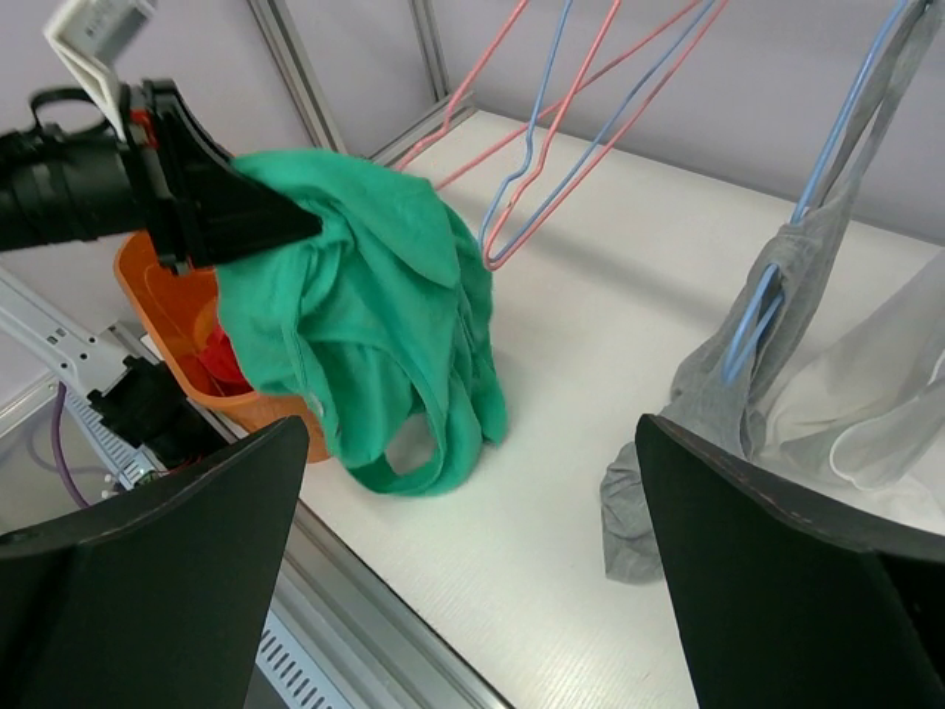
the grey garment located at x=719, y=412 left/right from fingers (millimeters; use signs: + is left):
-128
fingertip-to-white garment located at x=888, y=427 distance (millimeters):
325
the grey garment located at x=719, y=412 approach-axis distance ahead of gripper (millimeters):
86
